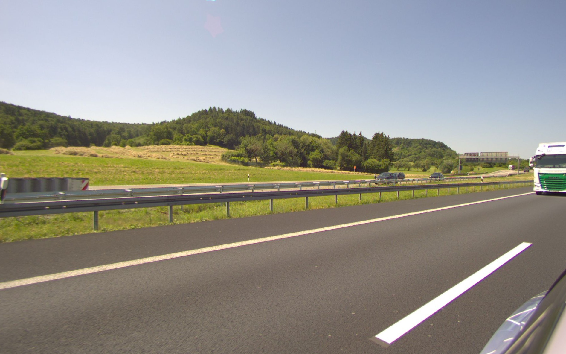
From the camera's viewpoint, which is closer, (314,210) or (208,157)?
(314,210)

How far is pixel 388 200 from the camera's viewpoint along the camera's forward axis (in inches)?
663

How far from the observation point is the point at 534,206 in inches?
552

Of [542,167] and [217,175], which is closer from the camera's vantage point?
[542,167]

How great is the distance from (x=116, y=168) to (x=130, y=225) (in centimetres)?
2810

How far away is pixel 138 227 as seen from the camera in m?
8.15

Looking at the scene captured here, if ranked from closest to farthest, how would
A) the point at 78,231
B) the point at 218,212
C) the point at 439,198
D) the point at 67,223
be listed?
the point at 78,231 → the point at 67,223 → the point at 218,212 → the point at 439,198

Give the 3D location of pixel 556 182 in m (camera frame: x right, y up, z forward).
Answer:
(19.87, -0.41, 21.86)

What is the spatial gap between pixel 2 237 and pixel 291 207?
9013 mm

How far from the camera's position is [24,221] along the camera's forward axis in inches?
318

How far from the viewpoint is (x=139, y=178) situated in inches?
1257

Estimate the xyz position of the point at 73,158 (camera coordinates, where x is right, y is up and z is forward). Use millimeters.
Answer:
(-23002, 1971, 32182)

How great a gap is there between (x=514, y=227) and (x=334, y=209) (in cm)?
569

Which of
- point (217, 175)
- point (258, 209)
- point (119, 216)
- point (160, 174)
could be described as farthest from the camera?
point (217, 175)

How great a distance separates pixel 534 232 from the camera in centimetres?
776

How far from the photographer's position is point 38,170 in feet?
89.5

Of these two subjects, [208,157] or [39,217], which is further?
[208,157]

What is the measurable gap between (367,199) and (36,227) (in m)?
14.4

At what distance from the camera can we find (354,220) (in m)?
9.48

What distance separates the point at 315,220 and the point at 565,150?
23.1 m

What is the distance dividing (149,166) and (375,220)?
1268 inches

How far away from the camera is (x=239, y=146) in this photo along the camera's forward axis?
71575 mm

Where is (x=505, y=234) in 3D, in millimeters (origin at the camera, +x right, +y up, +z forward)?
(5490, -1352, 7424)
